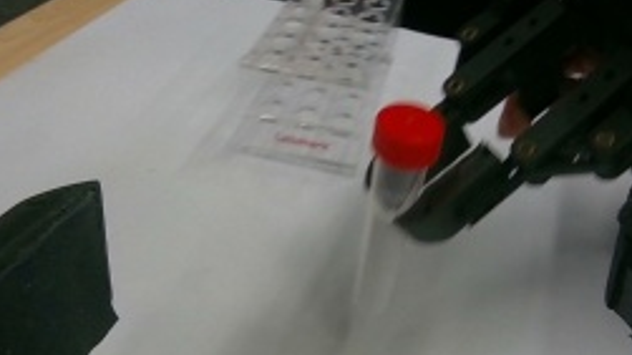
The real-world width of the red cap @ column 409, row 127 is close to 2.1 cm.
